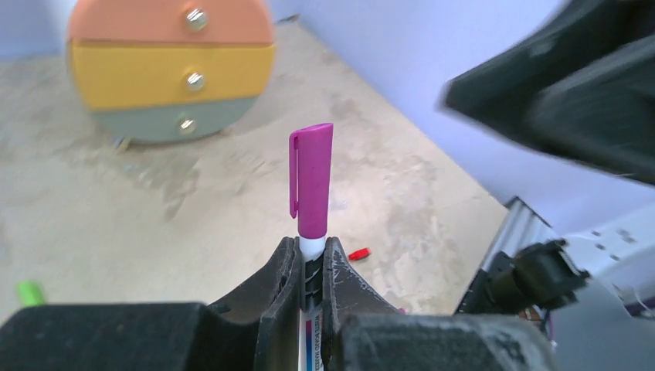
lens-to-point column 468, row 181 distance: 0.74 m.
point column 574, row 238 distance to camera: 0.44 m.
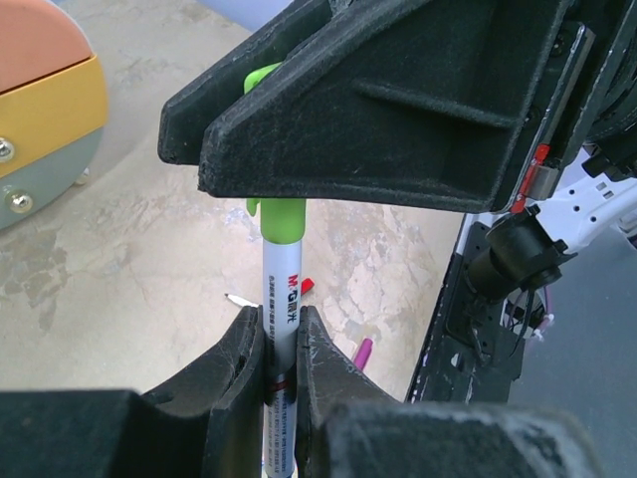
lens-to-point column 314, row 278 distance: 0.53 m.
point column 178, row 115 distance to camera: 0.09 m.
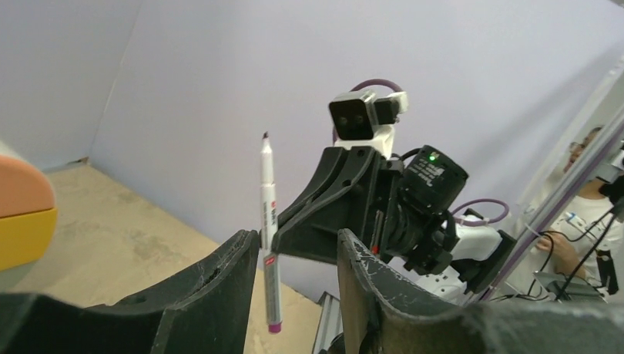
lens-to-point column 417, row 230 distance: 0.35 m.
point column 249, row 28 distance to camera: 0.76 m.
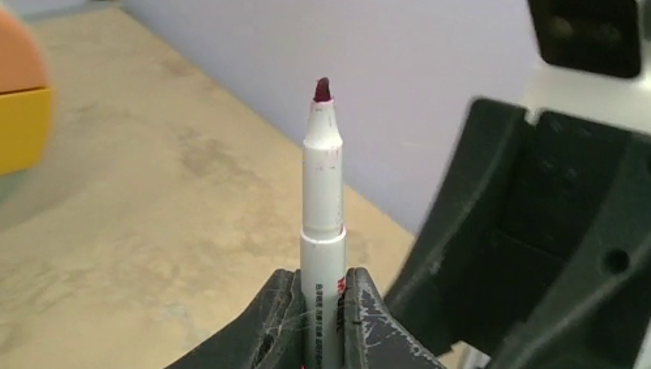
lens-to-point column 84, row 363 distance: 0.47 m.
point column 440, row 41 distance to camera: 0.71 m.
